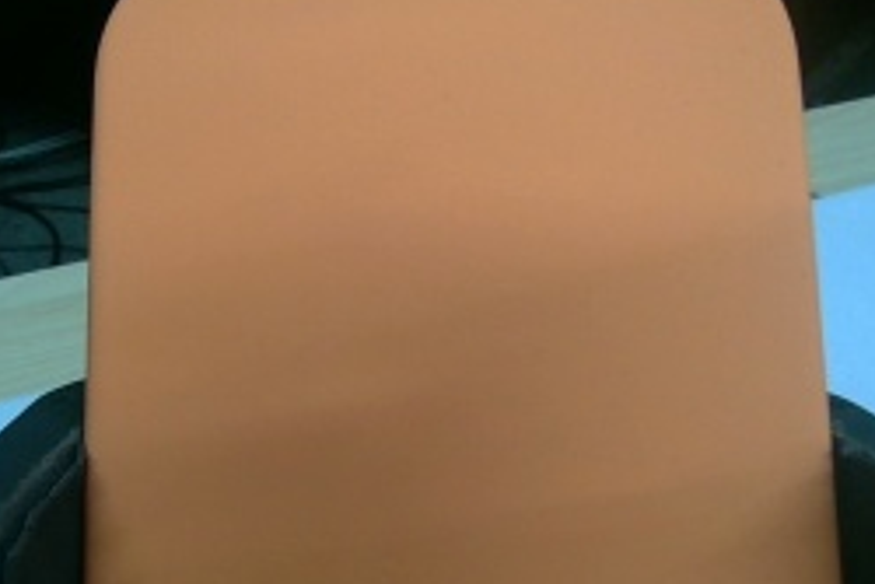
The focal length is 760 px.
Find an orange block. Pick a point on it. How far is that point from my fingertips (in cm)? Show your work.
Where the fingertips would meet: pixel (432, 418), depth ≈ 11.4 cm
Orange block: pixel (446, 382), depth ≈ 7.6 cm
Ahead = object depth - fingertip depth = 7.6 - 11.4 = -3.8 cm
Right of the fingertips ≈ -0.2 cm
Down from the fingertips ≈ -0.6 cm
Straight-line distance = √(ahead² + right² + down²) = √((-3.8)² + (-0.2)² + (-0.6)²) = 3.9 cm
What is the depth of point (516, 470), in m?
0.08
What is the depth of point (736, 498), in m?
0.08
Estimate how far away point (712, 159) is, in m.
0.08
